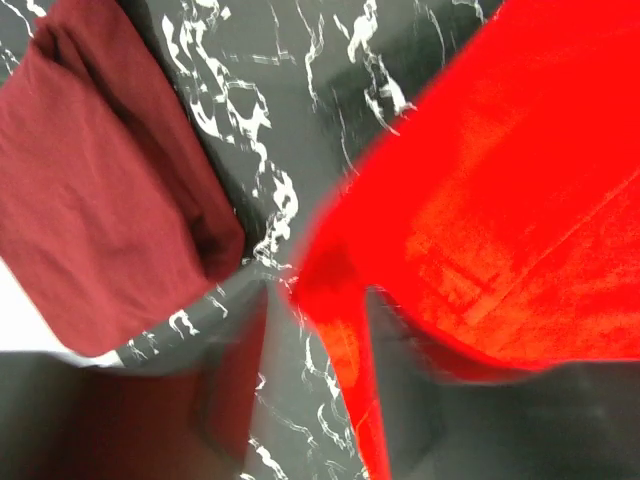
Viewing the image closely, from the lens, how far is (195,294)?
9.91 inches

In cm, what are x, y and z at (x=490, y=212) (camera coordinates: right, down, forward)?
(8.8, -1.6, 20.3)

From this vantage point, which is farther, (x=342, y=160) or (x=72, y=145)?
(x=72, y=145)

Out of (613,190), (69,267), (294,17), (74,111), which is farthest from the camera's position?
(69,267)

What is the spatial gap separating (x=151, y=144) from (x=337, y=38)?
137 millimetres

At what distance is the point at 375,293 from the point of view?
0.448 feet

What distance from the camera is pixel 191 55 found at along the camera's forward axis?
24.8 centimetres

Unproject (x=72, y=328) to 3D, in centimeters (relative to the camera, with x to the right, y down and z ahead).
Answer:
(-22.2, 7.6, 34.5)

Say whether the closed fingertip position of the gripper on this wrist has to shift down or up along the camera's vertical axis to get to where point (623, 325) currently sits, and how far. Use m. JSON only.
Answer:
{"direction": "down", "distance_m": 0.023}

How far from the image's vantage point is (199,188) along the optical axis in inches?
10.36

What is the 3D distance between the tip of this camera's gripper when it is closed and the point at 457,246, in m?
0.100

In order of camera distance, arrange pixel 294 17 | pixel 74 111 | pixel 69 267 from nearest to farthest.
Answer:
1. pixel 294 17
2. pixel 74 111
3. pixel 69 267

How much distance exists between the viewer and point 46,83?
235mm

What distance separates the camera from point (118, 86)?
0.248 m

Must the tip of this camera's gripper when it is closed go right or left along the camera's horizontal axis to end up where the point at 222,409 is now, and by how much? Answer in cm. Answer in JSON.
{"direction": "left", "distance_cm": 2.0}

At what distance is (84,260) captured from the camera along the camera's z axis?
304 millimetres

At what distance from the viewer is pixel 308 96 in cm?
22.8

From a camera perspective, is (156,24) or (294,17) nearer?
(294,17)

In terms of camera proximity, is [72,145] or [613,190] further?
[72,145]

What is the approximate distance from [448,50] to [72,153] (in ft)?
0.806

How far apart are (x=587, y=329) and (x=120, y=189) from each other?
29.3 centimetres

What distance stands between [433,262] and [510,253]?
4.1 cm

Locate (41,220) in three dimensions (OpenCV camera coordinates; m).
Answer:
(-0.230, -0.019, 0.316)

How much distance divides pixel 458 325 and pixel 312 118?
147mm

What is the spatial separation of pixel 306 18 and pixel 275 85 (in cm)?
4.0

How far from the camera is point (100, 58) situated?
0.243 metres

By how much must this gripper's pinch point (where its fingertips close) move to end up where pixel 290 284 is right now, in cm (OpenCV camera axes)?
(-2.0, 0.9, 12.5)
